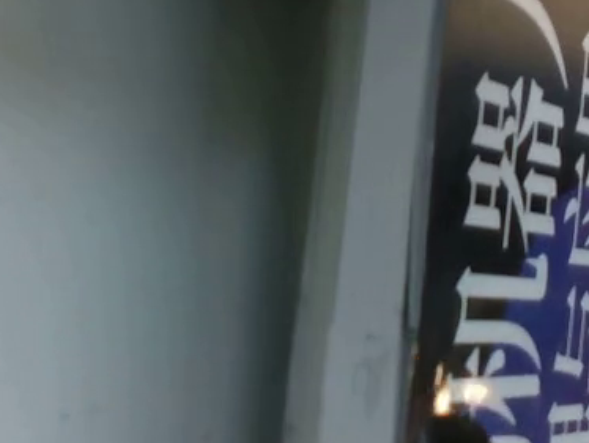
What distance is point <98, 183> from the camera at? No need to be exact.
7 in.
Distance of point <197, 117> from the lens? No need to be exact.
7 in.
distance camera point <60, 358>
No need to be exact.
6 in.
